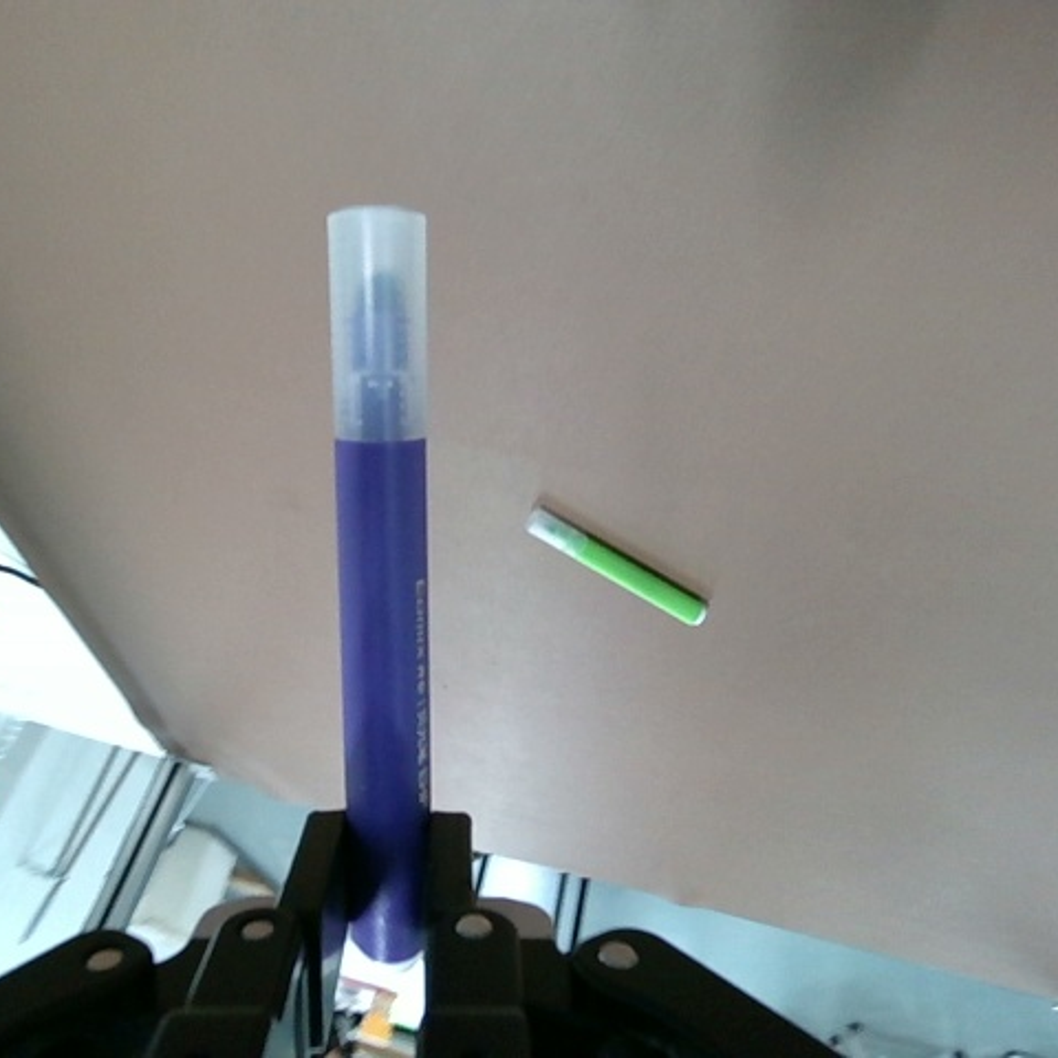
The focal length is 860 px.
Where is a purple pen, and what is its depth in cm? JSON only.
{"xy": [375, 241], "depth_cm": 12.9}
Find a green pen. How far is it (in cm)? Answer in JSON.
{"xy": [587, 549], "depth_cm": 51.1}
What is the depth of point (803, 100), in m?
0.287
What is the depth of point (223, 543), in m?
0.637
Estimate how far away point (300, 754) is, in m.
0.986
